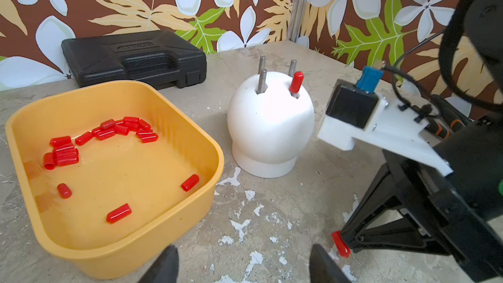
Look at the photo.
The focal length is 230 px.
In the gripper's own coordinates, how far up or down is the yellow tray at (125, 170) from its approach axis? Down 0.089 m
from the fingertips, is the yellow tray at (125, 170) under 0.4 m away Yes
